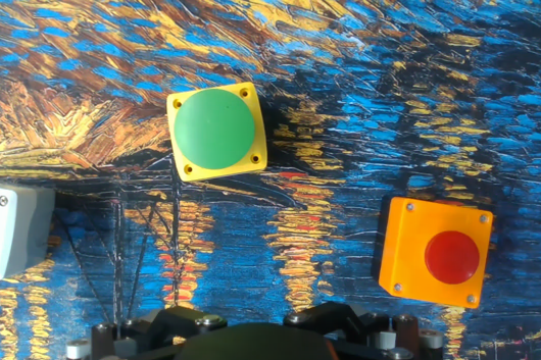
Question: Does a 0.04 m opening suffice to grasp the large green button at pixel (213, 123) across its width? (Y/N)
Answer: N

